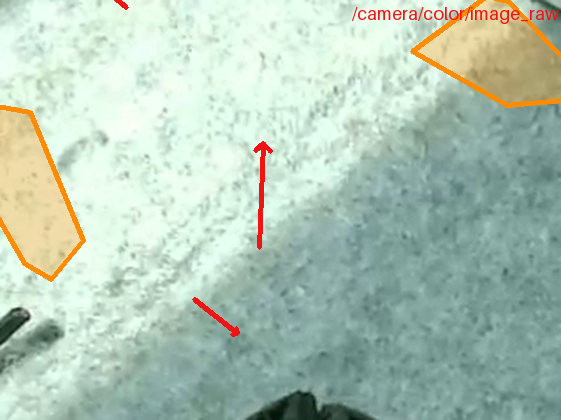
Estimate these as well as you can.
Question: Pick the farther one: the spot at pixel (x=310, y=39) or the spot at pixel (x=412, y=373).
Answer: the spot at pixel (x=310, y=39)

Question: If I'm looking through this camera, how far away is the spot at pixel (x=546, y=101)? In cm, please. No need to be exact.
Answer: about 15 centimeters

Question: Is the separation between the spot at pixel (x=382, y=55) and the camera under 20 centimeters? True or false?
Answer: true

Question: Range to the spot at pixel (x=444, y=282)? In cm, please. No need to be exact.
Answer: about 15 centimeters

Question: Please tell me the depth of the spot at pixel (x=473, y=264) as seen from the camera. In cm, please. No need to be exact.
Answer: about 15 centimeters

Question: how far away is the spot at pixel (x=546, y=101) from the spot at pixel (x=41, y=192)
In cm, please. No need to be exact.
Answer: about 11 centimeters

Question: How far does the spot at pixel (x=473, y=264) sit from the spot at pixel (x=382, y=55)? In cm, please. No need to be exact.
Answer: about 5 centimeters

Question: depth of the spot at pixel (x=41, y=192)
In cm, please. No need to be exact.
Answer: about 18 centimeters

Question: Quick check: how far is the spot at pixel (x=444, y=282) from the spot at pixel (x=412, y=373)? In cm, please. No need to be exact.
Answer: about 2 centimeters

